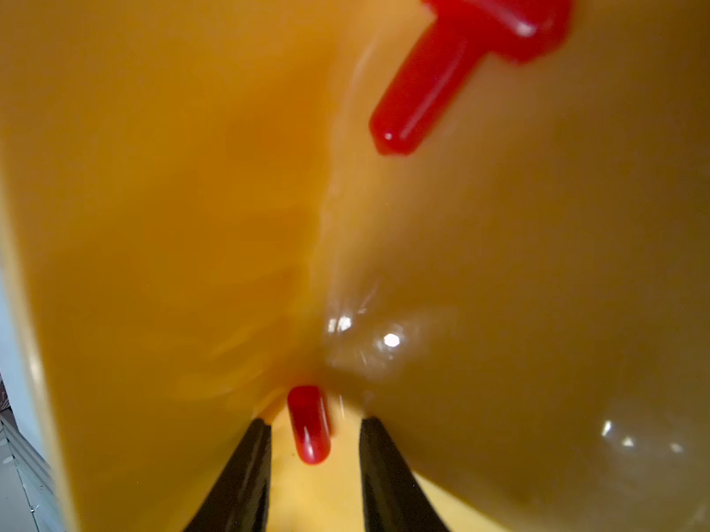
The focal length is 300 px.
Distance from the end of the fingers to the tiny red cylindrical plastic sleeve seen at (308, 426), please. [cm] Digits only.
0.5
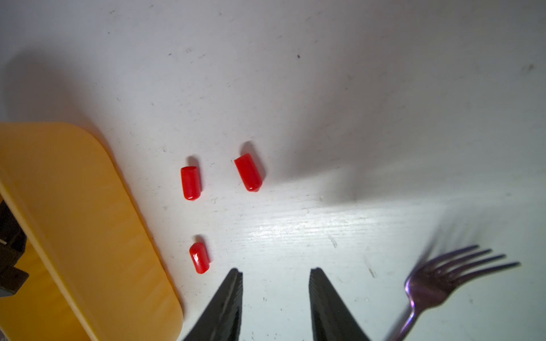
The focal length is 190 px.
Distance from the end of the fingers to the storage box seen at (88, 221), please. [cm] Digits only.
13.8
